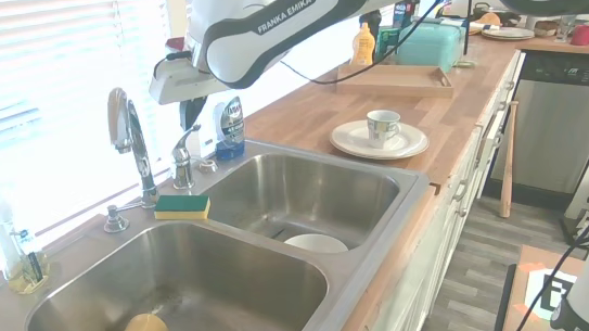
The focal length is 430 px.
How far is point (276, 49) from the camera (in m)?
0.585
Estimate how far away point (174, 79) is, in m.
0.745
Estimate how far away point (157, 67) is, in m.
0.720
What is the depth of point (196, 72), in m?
0.765
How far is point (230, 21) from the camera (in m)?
0.598
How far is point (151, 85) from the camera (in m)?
0.756
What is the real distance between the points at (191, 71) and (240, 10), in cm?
13.8
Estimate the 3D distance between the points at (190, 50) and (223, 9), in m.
0.099
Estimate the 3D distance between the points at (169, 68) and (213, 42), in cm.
14.7
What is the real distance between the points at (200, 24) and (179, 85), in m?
0.112
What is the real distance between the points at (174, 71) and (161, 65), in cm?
2.3
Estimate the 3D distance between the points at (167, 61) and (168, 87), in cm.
4.5
